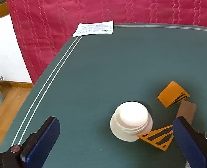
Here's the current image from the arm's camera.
Q1. Tell me if the striped orange wedge located at (157, 138) is nearer to the camera than 0.1 m. True or false?
A1. false

Q2. Not the pixel distance, the real one: how far is the green bench located at (92, 75) from the striped orange wedge located at (157, 138), in m? Just the number.
A2. 0.203

Q3. Distance of point (158, 38) relative to the white jar located at (131, 123), in m? Just the number.
A3. 0.329

Q4. Point (170, 20) and point (175, 154): distance, in m? Just the number.
A4. 0.539

Q5. Point (92, 164) vs the green bench located at (92, 75): is the first one nearer the camera? True or false?
A5. true

Q6. What is the true 3D distance from point (57, 55) to point (80, 14), in m? Just the number.
A6. 0.271

Q7. Depth of the white jar located at (131, 123) from the viewer, in m? Just the number.
A7. 0.195

Q8. quick q: point (57, 55) under 0.71 m from the cam? True or false?
A8. true

